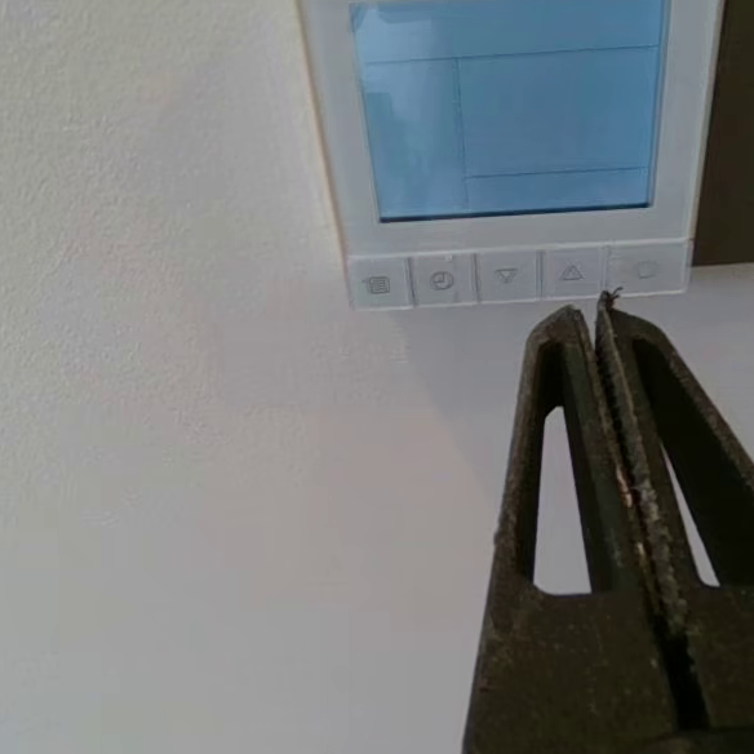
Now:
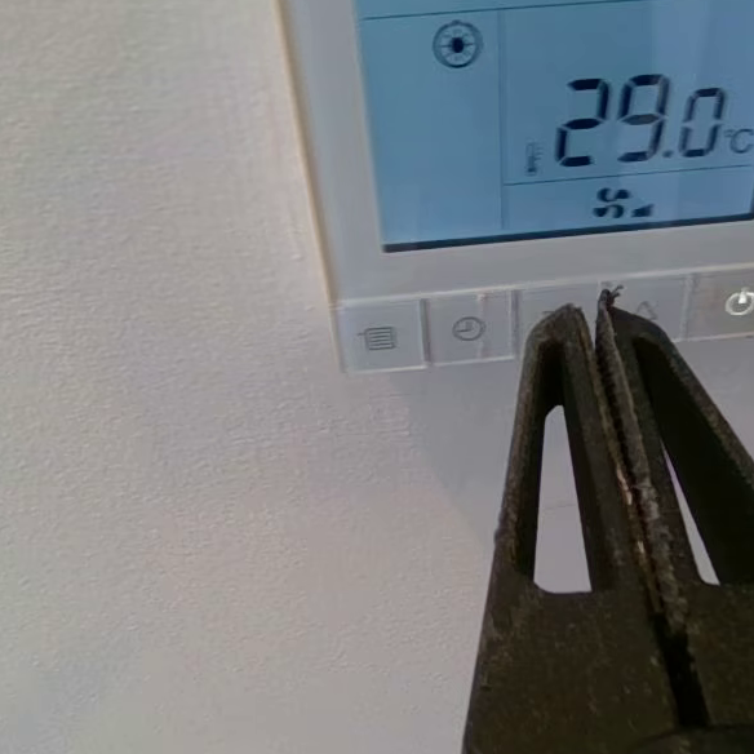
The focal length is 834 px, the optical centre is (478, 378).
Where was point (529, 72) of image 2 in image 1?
[480, 101]
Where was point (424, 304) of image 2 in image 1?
[409, 261]
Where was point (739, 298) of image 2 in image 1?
[642, 266]
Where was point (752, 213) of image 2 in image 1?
[648, 203]
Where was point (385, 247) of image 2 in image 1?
[380, 219]
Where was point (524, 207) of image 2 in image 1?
[480, 193]
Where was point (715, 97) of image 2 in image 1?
[614, 119]
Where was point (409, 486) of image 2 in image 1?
[409, 404]
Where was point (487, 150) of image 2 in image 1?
[451, 153]
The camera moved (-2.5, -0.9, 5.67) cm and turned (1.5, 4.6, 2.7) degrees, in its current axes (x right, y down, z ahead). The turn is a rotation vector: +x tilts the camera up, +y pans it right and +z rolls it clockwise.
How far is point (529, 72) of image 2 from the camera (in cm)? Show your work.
Same point in image 1: (480, 101)
Lens distortion: small
With the camera's turn undone = (480, 101) rotated by (-1.5, -4.6, -2.7) degrees = (401, 126)
Parallax in x = 401 - 529 = -128 px
Pixels from centre = 401 - 478 = -77 px
Depth = (focal length · move right - pixels from centre · move ahead) / parallax = (834 · (-2.5) - (-77) · 5.67) / (-128) = (-2085 - (-436.59)) / (-128) = -1648.41 / (-128) = 12.9 cm
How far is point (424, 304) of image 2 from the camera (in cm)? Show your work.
Same point in image 1: (409, 261)
Lens distortion: small
With the camera's turn undone = (409, 261) rotated by (-1.5, -4.6, -2.7) degrees = (336, 287)
Parallax in x = 336 - 424 = -88 px
Pixels from centre = 336 - 478 = -142 px
Depth = (focal length · move right - pixels from centre · move ahead) / parallax = (834 · (-2.5) - (-142) · 5.67) / (-88) = (-2085 - (-805.14)) / (-88) = -1279.86 / (-88) = 14.5 cm
